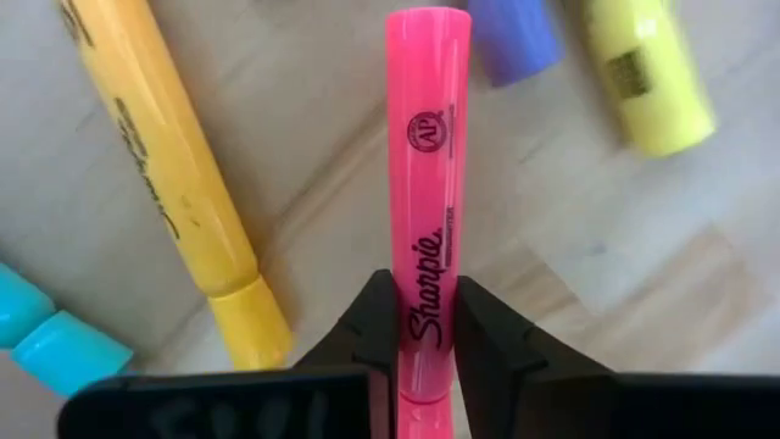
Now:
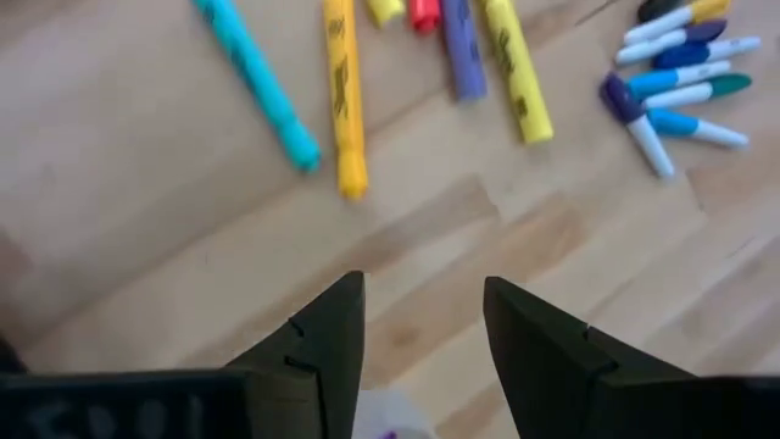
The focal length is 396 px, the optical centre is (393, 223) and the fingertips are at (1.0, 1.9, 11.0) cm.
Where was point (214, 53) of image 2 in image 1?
out of view
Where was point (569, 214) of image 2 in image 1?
[727, 272]
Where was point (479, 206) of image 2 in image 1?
[548, 293]
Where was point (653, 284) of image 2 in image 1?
out of view
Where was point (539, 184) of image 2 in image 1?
[666, 226]
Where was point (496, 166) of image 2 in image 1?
[570, 211]
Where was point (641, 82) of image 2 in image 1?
out of view
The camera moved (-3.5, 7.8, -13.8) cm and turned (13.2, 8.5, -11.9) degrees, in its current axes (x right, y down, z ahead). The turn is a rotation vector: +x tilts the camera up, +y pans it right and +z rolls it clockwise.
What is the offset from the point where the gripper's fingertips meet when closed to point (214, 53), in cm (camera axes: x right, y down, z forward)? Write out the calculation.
In image 1: out of view, so can't triangulate
Depth ~ 22.6 cm
Right of the camera = (x - centre x) * depth / focal length = (214 - 393) * 22.6 / 396 = -10.2 cm
Down from the camera = (y - centre y) * depth / focal length = (53 - 223) * 22.6 / 396 = -9.7 cm
Offset = (right, down, depth) - fingertips = (-10.2, -9.7, 22.6) - (1.0, 1.9, 11.0) = (-11.2, -11.6, 11.6) cm
If I closed now, would that point be between the fingertips? no
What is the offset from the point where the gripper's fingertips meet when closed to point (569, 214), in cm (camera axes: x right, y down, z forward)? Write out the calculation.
In image 1: (727, 272)
Lens distortion: small
With the camera's turn undone = (727, 272) rotated by (-13.2, -8.5, 11.9) degrees = (632, 420)
Disparity in y = 420 - 214 = 206 px
Pixels from centre = 420 - 223 = 197 px
Depth = (focal length * move down - pixels from centre * move ahead) / disparity = (396 * 7.8 - 197 * (-13.8)) / 206 = (3088.8 - (-2718.6)) / 206 = 5807.4 / 206 = 28.2 cm
Right of the camera = (x - centre x) * depth / focal length = (569 - 393) * 28.2 / 396 = 12.5 cm
Down from the camera = (y - centre y) * depth / focal length = (214 - 223) * 28.2 / 396 = -0.6 cm
Offset = (right, down, depth) - fingertips = (12.5, -0.6, 28.2) - (1.0, 1.9, 11.0) = (11.5, -2.5, 17.2) cm
If I closed now, would that point be between the fingertips? no
